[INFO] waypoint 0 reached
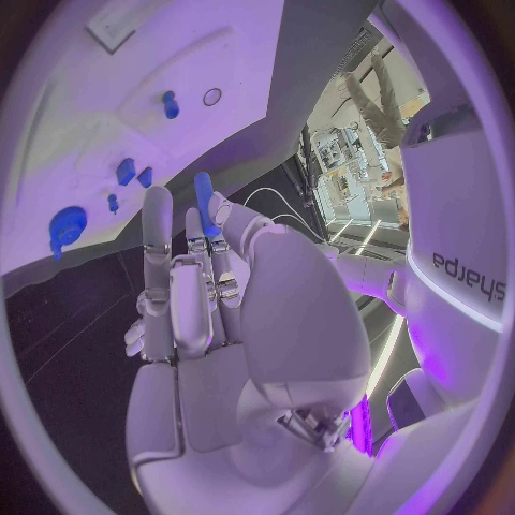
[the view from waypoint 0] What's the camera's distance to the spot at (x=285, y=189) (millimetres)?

around 651 millimeters

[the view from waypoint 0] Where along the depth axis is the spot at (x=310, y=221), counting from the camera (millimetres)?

around 675 millimeters

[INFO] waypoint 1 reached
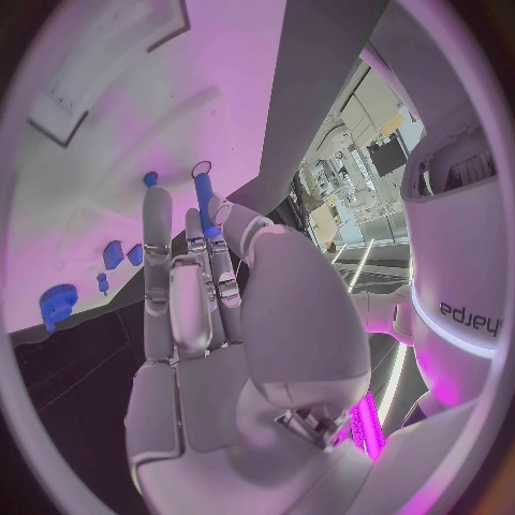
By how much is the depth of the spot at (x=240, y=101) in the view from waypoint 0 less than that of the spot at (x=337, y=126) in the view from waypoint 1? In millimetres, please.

1401 millimeters

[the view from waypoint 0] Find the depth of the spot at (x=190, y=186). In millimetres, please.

around 317 millimeters

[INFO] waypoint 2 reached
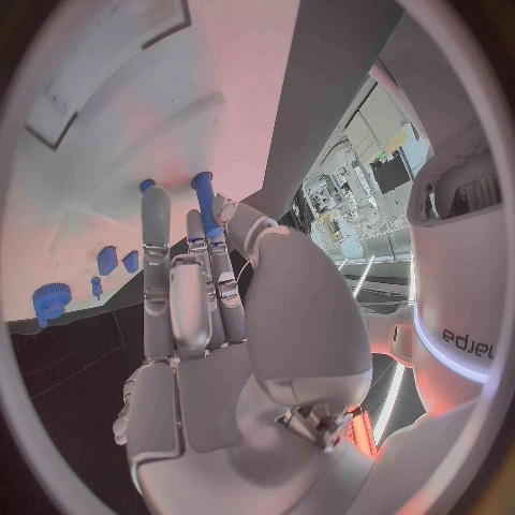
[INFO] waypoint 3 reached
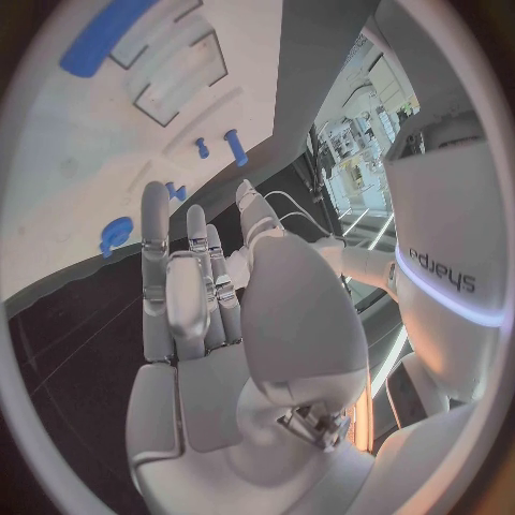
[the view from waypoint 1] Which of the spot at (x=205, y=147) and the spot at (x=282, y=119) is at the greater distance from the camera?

the spot at (x=282, y=119)

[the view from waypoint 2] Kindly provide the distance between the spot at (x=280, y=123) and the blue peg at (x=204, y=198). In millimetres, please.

around 100 millimeters

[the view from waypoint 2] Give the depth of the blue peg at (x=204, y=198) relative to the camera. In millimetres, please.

around 118 millimeters

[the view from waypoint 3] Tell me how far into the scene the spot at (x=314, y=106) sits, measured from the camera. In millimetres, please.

around 239 millimeters

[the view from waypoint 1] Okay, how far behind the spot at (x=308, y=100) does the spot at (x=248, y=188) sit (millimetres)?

around 137 millimeters

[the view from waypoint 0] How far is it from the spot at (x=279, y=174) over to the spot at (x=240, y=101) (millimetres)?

around 531 millimeters

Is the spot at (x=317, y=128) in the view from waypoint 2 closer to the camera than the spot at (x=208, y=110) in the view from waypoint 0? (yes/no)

no

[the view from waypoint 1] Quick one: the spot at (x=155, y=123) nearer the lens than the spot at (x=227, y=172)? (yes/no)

yes

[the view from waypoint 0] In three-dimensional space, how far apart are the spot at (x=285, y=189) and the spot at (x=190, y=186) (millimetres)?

around 467 millimeters

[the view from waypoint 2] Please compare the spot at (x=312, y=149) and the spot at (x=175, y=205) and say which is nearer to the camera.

the spot at (x=175, y=205)

